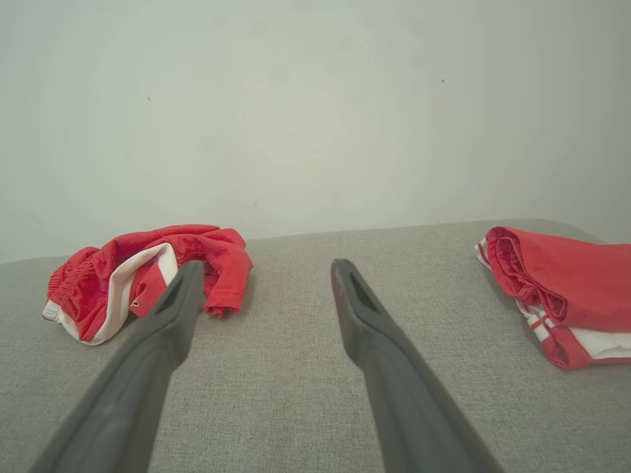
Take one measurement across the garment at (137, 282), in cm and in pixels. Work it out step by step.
Physical size ≈ 19.8 cm
Edge pixels: (47, 303), (249, 258)
Size in the image = sqrt((249 - 47)^2 + (303 - 258)^2) = 207 px
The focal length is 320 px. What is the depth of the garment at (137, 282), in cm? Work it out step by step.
Depth = focal length * physical size / size in the image = 320 * 19.8 / 207 = 30.6 cm
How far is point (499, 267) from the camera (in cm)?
30.3
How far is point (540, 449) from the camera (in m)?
0.18
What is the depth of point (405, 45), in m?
0.54
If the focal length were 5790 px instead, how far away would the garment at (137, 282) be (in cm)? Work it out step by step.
Depth = focal length * physical size / size in the image = 5790 * 19.8 / 207 = 553.8 cm
